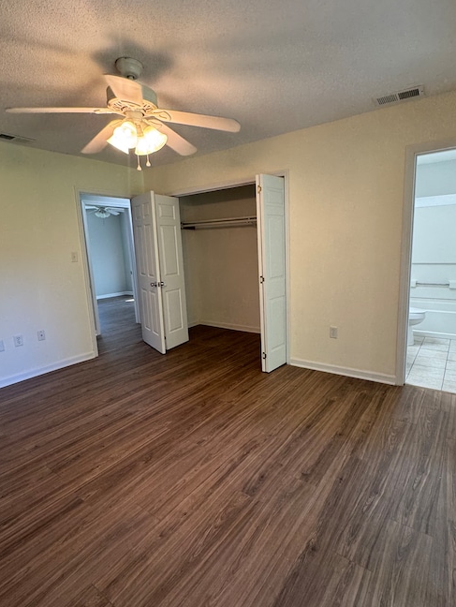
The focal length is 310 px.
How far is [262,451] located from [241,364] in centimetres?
161

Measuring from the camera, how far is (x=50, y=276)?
3873 mm

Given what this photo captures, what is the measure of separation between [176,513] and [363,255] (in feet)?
8.46

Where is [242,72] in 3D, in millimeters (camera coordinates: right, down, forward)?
(107, -1570, 2080)

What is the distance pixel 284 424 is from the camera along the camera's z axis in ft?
7.98

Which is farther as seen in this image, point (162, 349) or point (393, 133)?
point (162, 349)

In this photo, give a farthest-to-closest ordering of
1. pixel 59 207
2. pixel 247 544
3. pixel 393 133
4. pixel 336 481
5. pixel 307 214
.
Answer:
pixel 59 207 > pixel 307 214 > pixel 393 133 > pixel 336 481 > pixel 247 544

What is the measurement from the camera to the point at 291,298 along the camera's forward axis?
3479mm

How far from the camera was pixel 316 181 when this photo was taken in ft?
10.1

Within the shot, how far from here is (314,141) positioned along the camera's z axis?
3027 mm

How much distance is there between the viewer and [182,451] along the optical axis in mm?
2212

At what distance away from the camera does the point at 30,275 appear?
3.71 meters

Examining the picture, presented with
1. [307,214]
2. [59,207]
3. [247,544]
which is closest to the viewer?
[247,544]

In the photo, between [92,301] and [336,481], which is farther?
[92,301]

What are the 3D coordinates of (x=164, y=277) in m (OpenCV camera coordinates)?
(-0.83, -0.35, 4.21)

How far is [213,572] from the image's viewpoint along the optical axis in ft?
4.50

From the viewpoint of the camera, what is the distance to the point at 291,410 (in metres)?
2.62

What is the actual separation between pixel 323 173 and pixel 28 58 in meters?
2.43

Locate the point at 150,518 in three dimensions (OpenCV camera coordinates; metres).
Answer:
(-0.41, 1.15, 1.69)

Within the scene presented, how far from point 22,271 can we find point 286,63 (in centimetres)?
339

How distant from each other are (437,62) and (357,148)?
2.94 ft

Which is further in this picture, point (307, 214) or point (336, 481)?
point (307, 214)

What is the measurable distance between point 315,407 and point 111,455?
64.5 inches
